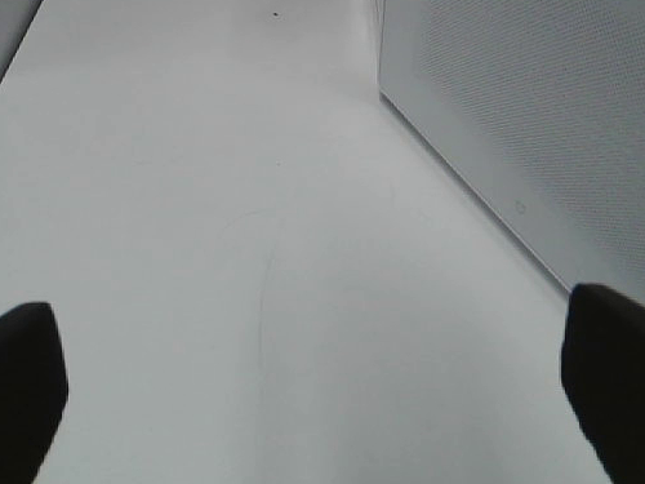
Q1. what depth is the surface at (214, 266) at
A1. I'd estimate 0.443 m.

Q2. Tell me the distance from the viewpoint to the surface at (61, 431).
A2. Roughly 0.377 m from the viewpoint.

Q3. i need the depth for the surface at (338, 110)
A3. Approximately 0.538 m.

